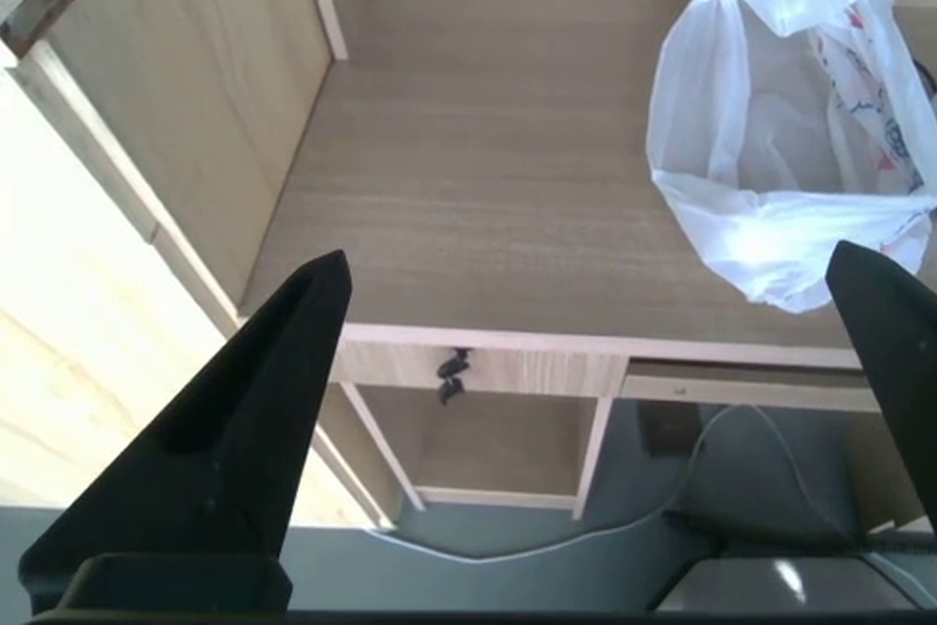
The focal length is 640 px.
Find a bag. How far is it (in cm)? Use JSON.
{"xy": [797, 151], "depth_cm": 58.1}
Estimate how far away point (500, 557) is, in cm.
105.5
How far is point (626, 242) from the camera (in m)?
0.536
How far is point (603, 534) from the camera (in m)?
1.068
